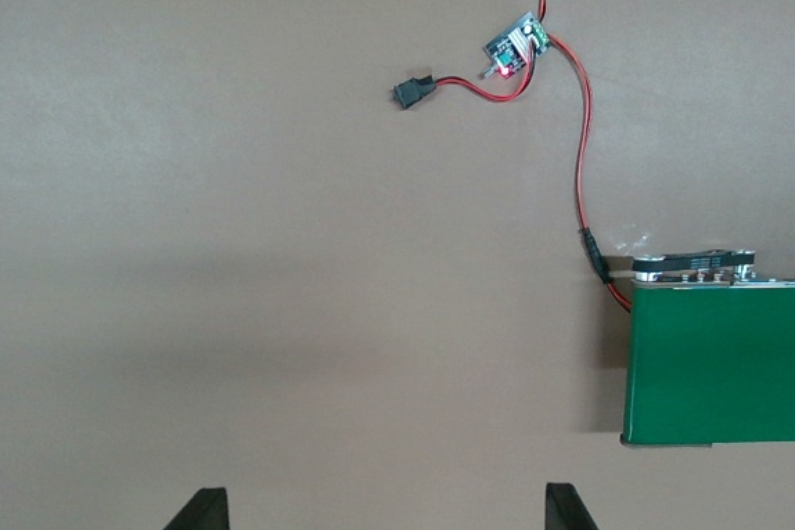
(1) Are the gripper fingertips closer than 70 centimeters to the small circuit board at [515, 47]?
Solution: yep
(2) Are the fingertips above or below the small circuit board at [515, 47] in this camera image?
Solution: below
